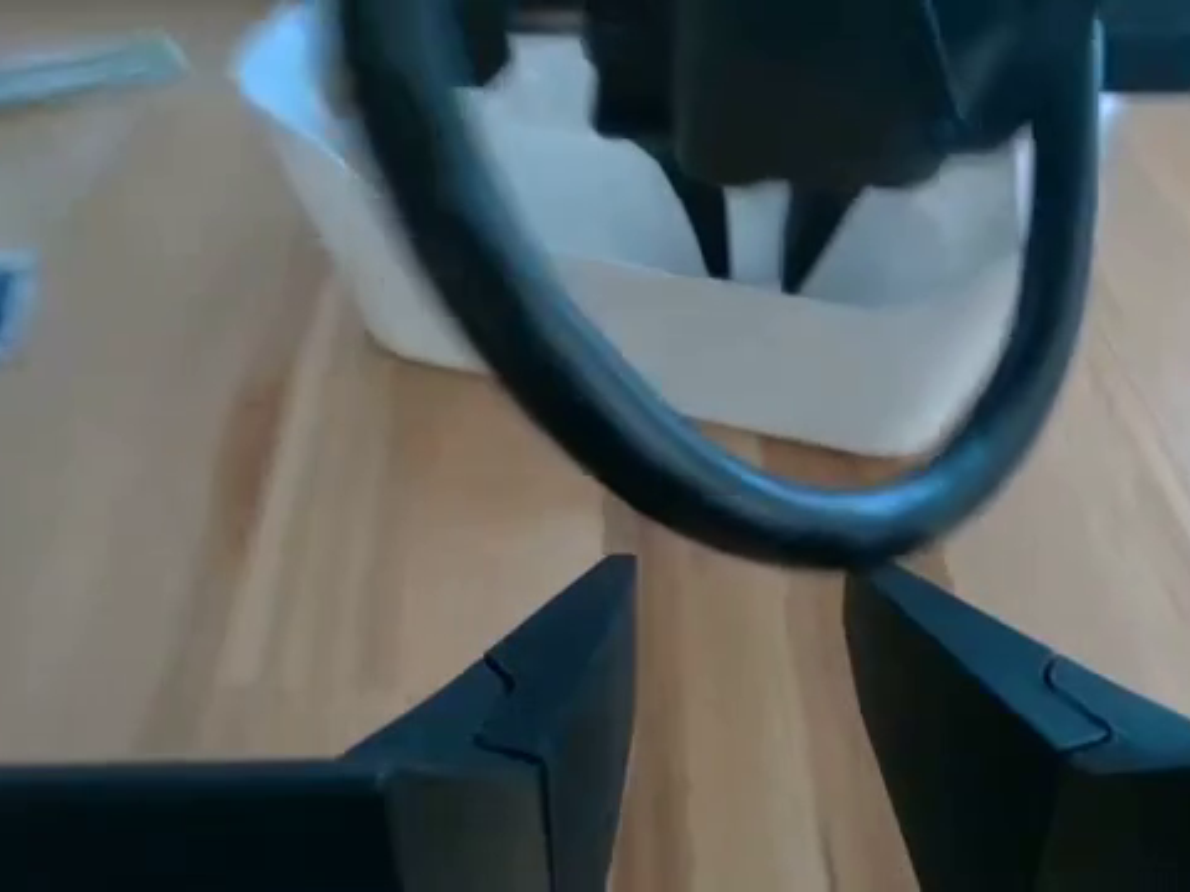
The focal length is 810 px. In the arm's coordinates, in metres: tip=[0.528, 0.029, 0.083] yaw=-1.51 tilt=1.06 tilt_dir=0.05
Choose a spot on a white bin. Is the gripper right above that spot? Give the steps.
White bin: pixel (846, 367)
Where the gripper would land: (719, 786)
Gap right in the image ≈ 0.030 m
Gap up in the image ≈ 0.083 m
Image right, in the arm's axes = (cos(yaw), sin(yaw)) = (cos(-1.51), sin(-1.51)) = (0.061, -0.998)
Image up, in the arm's axes = (-sin(yaw), cos(yaw)) = (0.998, 0.061)
Move = gap right · image right + gap up · image up = 0.030 · (0.061, -0.998) + 0.083 · (0.998, 0.061) = (0.085, -0.025) m
Goal = tip + move = (0.528, 0.029) + (0.085, -0.025) = (0.613, 0.004) m
Distance to move = √(0.085² + (-0.025)²) = 0.089 m
Lined up (within 0.02 m)? 0.089 ≥ 0.02, so no
